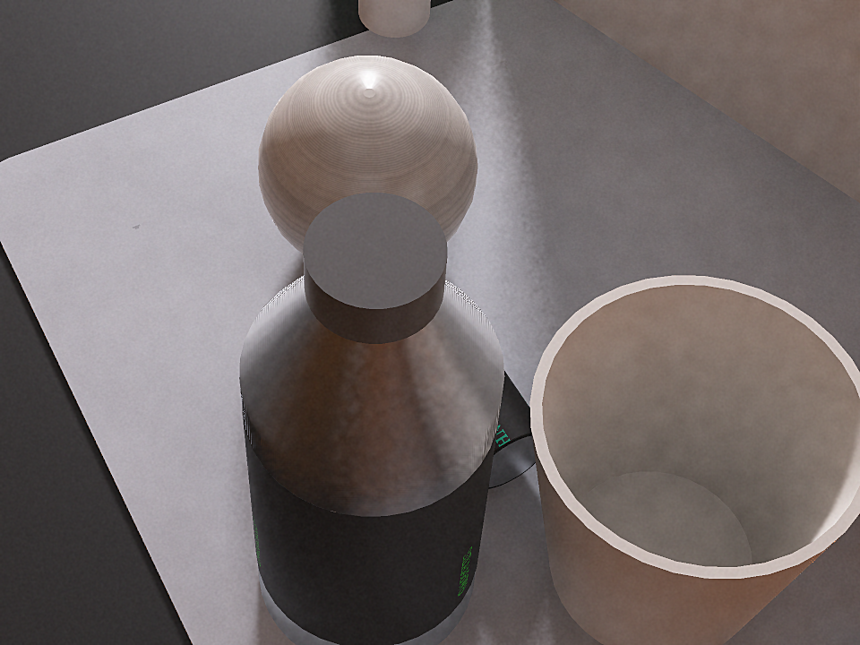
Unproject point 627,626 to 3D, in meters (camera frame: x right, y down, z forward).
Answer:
(0.052, 0.079, 0.442)

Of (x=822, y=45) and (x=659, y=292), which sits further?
(x=822, y=45)

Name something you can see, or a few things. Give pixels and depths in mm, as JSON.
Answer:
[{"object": "bottle", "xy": [370, 432], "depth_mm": 367}, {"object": "ball", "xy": [365, 143], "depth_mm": 481}]

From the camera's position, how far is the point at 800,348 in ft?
1.433

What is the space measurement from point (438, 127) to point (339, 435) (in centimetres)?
14.9

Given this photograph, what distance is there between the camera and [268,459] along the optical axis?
38.5 cm

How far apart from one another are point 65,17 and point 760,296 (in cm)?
28.1

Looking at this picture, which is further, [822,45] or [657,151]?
[657,151]

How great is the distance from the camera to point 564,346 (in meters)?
0.427

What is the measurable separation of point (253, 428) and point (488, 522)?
0.404 ft

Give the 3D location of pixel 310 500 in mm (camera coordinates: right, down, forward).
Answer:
(-27, 40, 385)

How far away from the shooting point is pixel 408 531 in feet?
1.295

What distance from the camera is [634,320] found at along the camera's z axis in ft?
1.454

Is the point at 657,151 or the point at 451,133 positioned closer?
the point at 451,133

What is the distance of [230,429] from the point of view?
500 mm

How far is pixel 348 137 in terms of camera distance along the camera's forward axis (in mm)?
482

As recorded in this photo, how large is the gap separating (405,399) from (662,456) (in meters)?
0.145

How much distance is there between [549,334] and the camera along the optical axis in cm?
52.4
